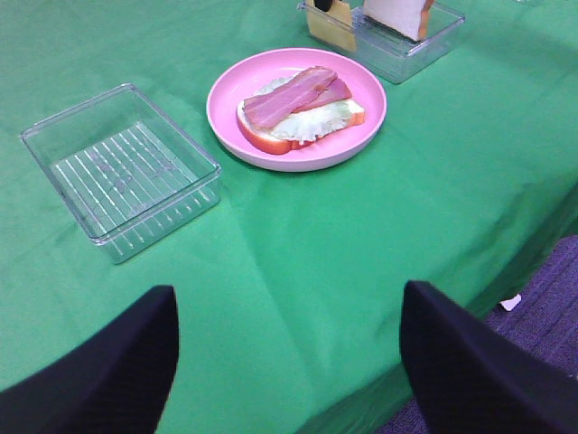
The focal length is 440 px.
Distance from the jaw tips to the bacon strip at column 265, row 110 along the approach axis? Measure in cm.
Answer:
41.3 cm
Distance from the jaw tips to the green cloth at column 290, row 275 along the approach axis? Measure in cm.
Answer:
25.3 cm
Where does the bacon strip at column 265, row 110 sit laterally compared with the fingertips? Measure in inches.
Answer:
left: 0.7 in
